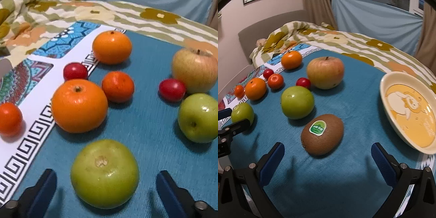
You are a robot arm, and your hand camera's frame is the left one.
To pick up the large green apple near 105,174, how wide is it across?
around 4.9cm

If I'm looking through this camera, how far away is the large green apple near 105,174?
around 10.4cm

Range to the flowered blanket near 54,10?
around 83.2cm

